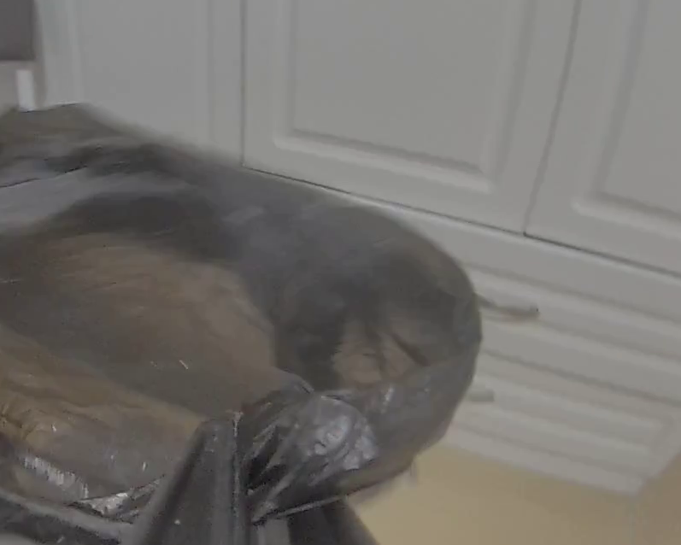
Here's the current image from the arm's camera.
Query: hey which is further back, the spot at [577, 109] or the spot at [87, 74]
Result: the spot at [87, 74]
Query: In this image, which is closer: the spot at [461, 138] or the spot at [137, 79]?
Result: the spot at [461, 138]
Query: Estimate the camera's range to the spot at [597, 326]. No need to be exact.
Result: roughly 58 cm
Query: which is deeper the spot at [593, 247] or the spot at [632, 49]
Result: the spot at [593, 247]
